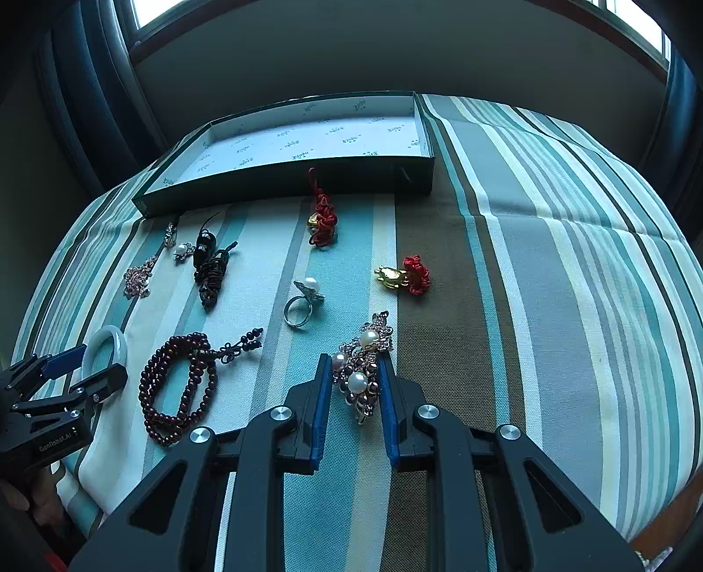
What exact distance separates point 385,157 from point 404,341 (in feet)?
0.432

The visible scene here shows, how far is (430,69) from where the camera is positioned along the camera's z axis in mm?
537

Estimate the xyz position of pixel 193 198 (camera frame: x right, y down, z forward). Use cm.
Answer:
(-16.5, -9.8, 22.4)

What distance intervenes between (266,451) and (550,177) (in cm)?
32.3

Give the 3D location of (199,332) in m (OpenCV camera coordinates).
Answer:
(-0.103, 0.025, 0.156)

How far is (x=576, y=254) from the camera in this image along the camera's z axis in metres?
0.153

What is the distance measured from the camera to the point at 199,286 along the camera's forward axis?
0.179m

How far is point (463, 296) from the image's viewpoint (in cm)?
14.9

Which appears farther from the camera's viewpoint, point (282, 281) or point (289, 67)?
point (289, 67)

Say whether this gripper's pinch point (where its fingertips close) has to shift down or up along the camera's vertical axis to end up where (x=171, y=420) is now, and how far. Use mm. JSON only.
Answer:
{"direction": "down", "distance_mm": 36}

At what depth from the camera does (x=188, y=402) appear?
0.122 metres

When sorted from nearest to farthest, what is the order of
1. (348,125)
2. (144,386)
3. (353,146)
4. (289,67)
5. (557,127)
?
(144,386) → (353,146) → (348,125) → (557,127) → (289,67)

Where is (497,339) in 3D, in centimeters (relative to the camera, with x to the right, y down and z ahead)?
(7.8, 2.4, 13.2)

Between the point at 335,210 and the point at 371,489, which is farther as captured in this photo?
the point at 335,210

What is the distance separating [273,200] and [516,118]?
1.549 ft

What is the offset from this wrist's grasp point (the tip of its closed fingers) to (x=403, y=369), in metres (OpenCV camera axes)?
(0.023, 0.001, 0.002)

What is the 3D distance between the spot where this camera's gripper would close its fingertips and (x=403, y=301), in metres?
0.048

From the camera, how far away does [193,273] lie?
0.188 metres

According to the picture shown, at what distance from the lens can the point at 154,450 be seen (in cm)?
11.1

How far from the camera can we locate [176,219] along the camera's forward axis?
0.234 meters

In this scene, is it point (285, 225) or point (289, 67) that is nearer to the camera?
point (285, 225)

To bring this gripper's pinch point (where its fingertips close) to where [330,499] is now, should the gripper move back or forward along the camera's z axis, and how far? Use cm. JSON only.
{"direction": "back", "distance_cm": 3.1}

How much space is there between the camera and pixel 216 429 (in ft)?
0.397

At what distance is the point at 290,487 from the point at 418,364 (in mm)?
90

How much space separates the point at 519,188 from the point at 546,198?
2.9 cm

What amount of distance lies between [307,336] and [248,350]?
36 mm

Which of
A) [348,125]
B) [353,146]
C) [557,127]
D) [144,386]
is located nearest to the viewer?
[144,386]
